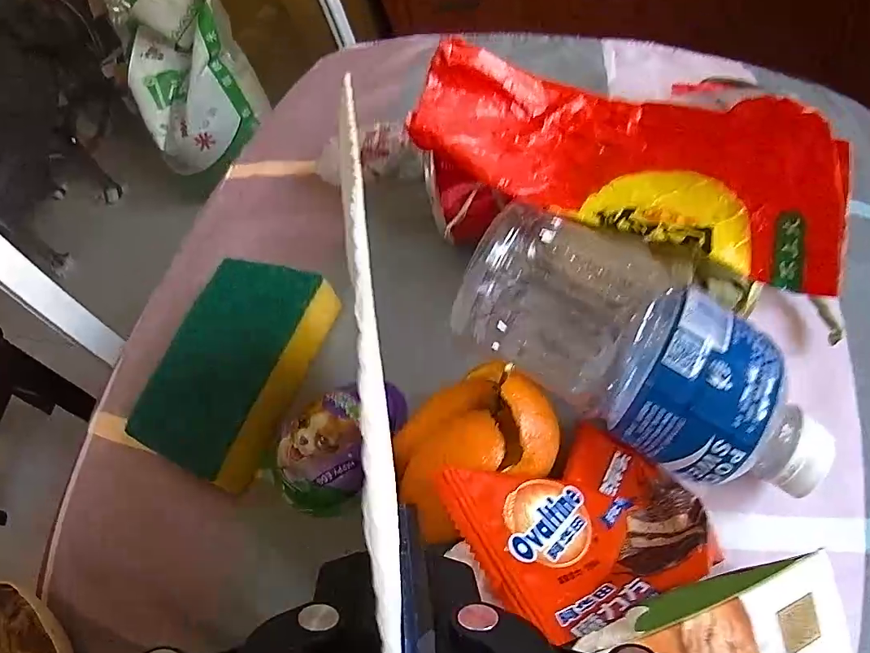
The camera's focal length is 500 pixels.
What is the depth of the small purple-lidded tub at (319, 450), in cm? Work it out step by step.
True size ≈ 5.0 cm
Opposite edges: (314, 401), (320, 515)
Apparent size = √((320 - 314)² + (515 - 401)²) = 114 px
Distance from the camera = focal length · true size / apparent size = 500 · 5.0 / 114 = 21.9 cm
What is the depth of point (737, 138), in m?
0.151
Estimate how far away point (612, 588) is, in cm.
13.1
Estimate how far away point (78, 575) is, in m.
0.235
